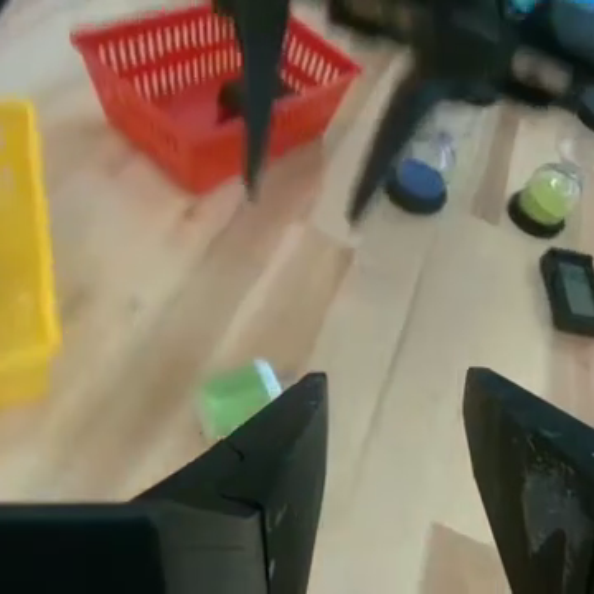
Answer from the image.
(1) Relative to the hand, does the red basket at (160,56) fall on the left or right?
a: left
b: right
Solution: a
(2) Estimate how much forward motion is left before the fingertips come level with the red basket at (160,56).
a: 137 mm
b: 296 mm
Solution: b
